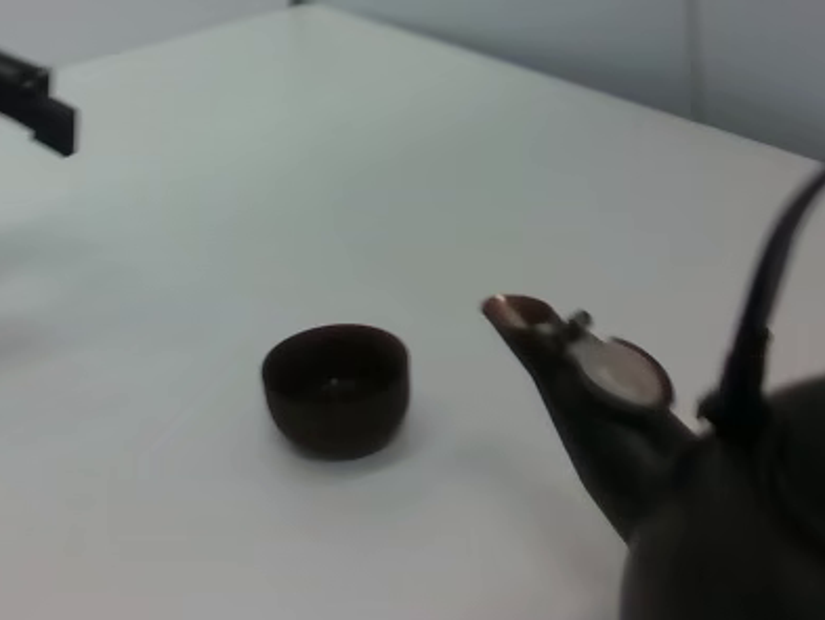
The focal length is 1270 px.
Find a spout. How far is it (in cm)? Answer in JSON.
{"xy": [605, 396], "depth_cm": 30.1}
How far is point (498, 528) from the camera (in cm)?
38.6
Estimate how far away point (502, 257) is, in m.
0.553
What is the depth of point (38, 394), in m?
0.493
